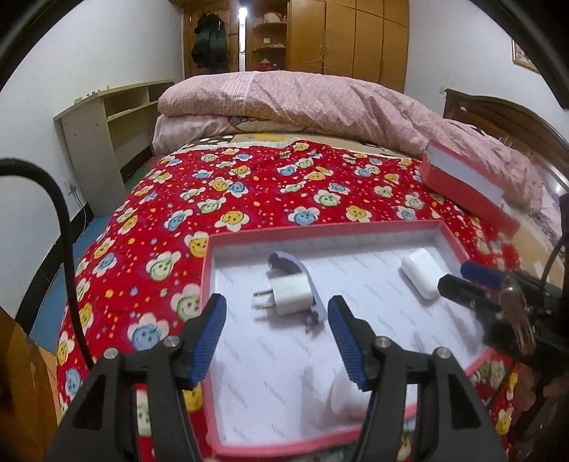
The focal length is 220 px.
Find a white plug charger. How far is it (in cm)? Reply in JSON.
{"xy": [291, 291], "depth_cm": 16.0}
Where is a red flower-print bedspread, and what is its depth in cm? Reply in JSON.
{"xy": [139, 276], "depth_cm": 18.9}
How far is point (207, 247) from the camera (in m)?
0.178
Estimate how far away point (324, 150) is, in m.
0.442
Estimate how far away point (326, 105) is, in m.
0.572
